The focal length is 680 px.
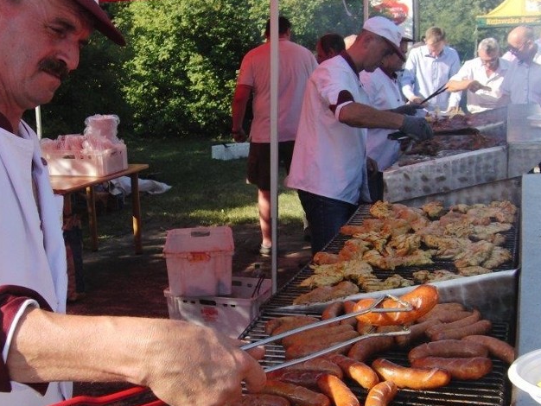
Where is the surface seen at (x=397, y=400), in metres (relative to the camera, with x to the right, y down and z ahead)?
(0.44, 0.68, 2.36)

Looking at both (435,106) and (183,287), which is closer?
(183,287)

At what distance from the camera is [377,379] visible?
2.42 metres

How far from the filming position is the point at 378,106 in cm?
746

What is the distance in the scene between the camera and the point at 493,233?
4308 millimetres

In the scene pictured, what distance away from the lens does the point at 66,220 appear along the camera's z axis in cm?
672

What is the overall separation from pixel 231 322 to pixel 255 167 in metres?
3.59

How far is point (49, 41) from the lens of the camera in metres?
1.90

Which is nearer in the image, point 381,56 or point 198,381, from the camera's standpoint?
point 198,381

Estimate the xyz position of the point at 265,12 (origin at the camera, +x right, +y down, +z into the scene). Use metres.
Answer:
(-0.16, -6.26, 22.62)

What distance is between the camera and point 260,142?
829 centimetres

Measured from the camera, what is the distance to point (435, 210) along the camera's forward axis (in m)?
4.98

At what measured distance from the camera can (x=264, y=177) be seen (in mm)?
8399

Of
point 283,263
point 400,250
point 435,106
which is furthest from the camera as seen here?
point 435,106

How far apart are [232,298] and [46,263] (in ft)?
10.4

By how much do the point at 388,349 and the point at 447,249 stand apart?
1514 millimetres

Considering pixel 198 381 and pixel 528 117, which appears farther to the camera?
pixel 528 117

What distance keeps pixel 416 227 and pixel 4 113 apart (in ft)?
10.4

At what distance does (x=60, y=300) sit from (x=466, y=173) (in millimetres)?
3659

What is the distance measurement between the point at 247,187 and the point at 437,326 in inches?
391

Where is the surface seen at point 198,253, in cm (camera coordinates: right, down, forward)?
(-54, 38, 508)

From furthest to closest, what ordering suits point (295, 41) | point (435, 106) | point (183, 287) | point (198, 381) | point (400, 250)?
point (295, 41) → point (435, 106) → point (183, 287) → point (400, 250) → point (198, 381)

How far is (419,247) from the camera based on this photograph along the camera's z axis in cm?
427
